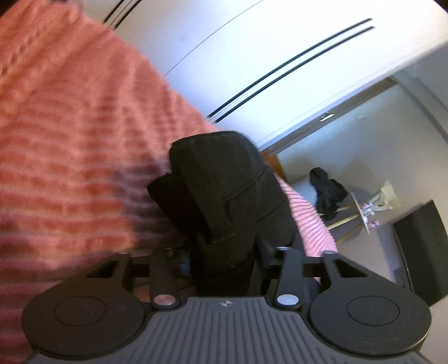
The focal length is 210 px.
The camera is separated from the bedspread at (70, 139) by 13 centimetres.
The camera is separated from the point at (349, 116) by 230 centimetres.
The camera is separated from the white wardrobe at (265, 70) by 101 centimetres.
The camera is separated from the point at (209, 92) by 109 centimetres.
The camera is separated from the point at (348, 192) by 198 centimetres.
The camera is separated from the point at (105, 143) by 16 centimetres.
